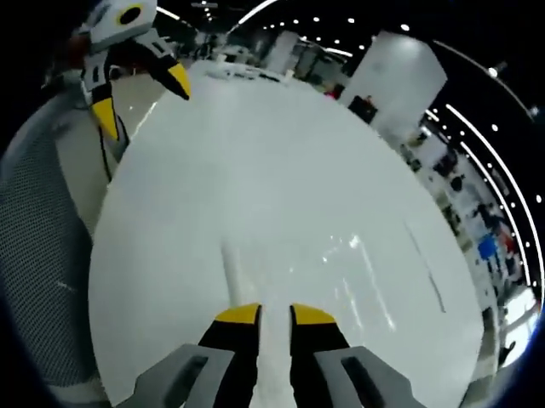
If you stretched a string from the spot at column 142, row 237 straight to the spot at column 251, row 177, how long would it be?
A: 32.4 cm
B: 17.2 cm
B
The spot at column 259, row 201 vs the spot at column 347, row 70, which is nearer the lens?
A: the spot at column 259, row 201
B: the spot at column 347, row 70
A
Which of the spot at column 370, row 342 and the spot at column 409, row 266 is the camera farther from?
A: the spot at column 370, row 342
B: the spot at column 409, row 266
B
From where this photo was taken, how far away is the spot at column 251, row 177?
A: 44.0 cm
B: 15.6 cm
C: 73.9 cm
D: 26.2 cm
D
